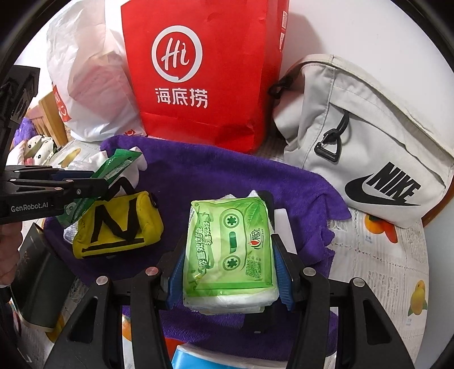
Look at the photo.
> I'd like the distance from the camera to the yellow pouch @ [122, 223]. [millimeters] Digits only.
156
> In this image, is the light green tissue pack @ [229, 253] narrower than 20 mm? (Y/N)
N.
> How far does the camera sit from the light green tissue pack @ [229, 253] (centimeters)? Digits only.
10
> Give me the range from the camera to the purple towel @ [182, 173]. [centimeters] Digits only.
24
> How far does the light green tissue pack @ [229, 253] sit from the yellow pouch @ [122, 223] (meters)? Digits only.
0.13
